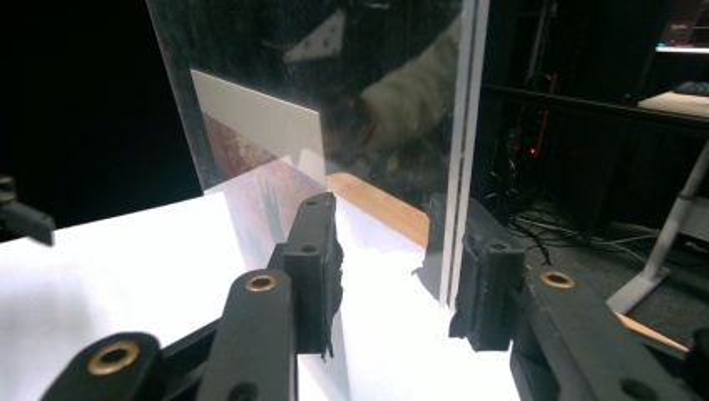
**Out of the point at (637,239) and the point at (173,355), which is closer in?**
point at (173,355)

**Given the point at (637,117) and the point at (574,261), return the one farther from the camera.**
point at (574,261)

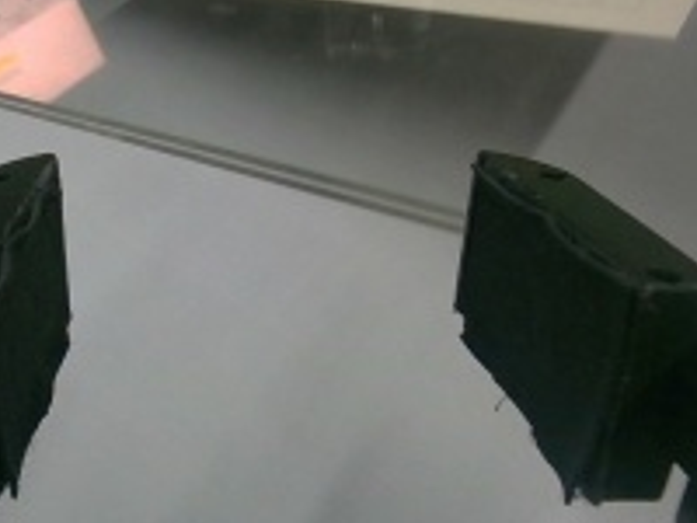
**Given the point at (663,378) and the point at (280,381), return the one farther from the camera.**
point at (280,381)

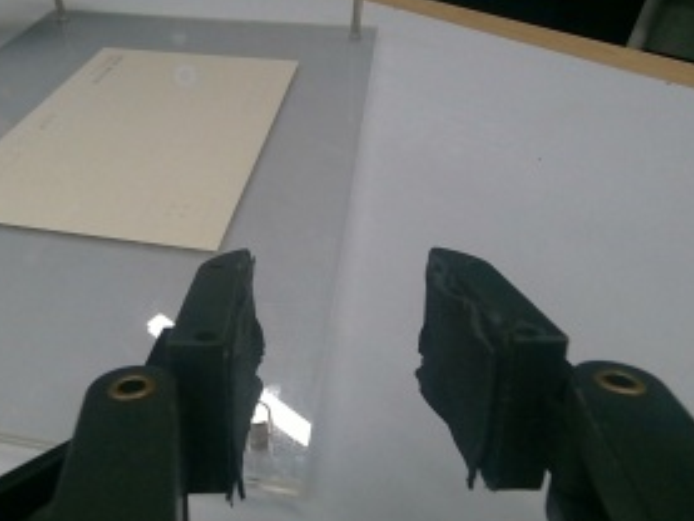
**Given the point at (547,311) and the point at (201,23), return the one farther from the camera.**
point at (201,23)

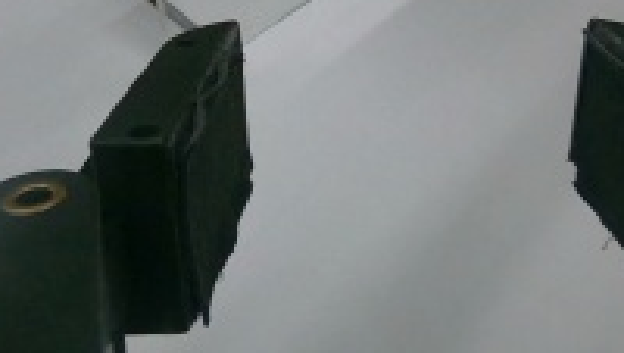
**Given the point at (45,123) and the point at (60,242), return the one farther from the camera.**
point at (45,123)

